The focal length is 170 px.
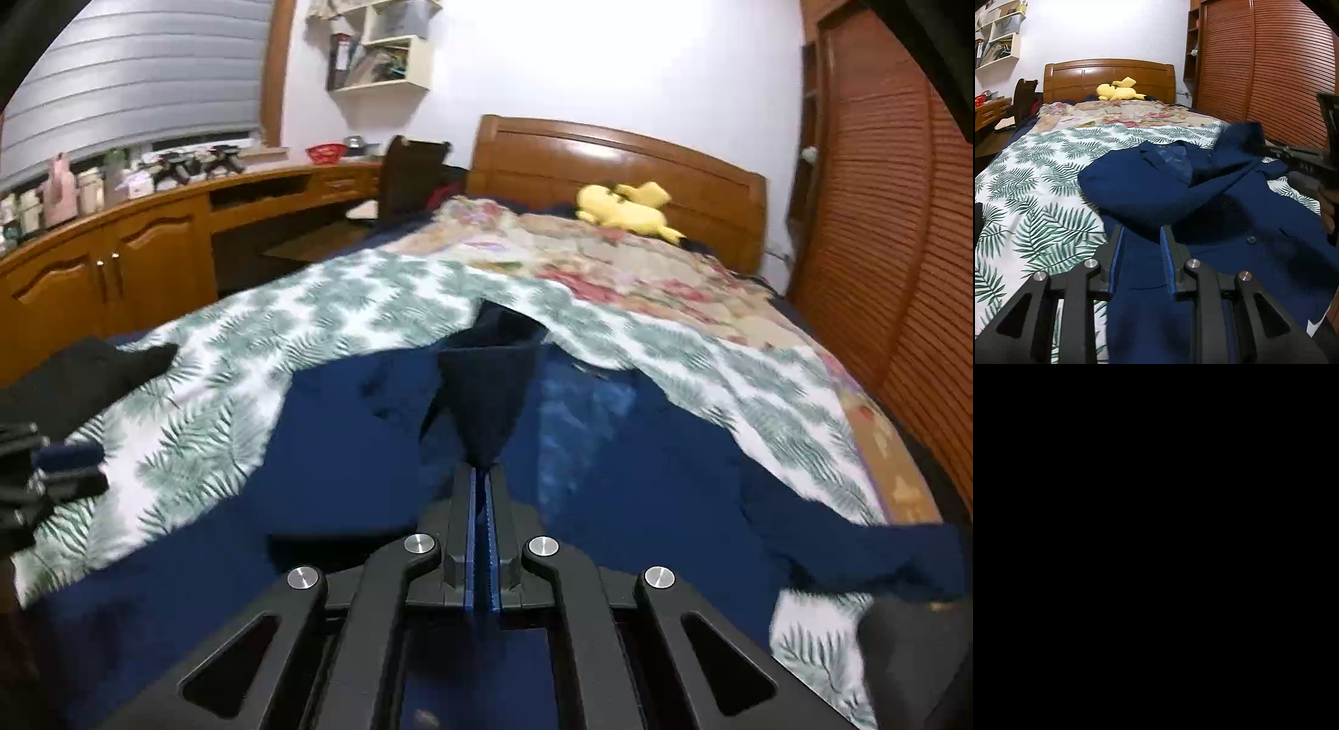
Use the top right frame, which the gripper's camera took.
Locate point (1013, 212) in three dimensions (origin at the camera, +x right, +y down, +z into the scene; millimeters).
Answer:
(-285, 60, 251)

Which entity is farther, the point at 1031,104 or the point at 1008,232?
the point at 1031,104

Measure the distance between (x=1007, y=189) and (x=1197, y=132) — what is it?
0.862 meters

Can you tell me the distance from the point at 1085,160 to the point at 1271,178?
616 millimetres

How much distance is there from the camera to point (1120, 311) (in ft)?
0.468

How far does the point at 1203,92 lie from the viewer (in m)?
1.542

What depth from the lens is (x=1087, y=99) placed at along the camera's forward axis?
1380mm

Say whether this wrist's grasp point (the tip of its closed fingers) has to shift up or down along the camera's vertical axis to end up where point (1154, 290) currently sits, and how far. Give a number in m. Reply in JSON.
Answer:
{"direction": "down", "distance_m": 0.090}

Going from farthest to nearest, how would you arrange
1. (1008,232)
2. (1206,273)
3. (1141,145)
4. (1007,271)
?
(1141,145) > (1008,232) > (1007,271) > (1206,273)

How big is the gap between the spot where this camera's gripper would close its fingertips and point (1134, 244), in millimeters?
122

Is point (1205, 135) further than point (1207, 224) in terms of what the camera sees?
Yes

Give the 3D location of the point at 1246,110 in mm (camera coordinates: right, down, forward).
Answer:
(682, -533, 1092)

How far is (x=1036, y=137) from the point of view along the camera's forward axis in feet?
2.212

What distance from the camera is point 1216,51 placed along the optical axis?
1.205 m

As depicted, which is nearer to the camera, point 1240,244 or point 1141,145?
point 1240,244

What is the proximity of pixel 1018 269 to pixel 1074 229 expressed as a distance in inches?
4.81

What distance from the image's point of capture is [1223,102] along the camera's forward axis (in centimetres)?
131.8

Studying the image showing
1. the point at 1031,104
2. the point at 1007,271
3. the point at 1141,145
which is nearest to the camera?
the point at 1007,271

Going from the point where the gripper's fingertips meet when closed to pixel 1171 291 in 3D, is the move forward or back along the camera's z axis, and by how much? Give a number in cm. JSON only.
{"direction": "back", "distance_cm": 6.4}

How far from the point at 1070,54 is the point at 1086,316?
2.060 m

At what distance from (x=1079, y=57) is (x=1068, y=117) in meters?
0.913

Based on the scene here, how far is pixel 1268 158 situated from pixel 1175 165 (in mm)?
480

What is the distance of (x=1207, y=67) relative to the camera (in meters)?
1.394

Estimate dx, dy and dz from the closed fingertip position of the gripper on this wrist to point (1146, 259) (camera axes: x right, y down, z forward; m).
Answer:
(-0.002, 0.067, 0.087)

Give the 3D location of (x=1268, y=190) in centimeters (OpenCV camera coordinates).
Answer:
(32.0, 2.3, 41.4)

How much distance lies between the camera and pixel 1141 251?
0.749 ft

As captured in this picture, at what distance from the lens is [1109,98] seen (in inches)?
56.21
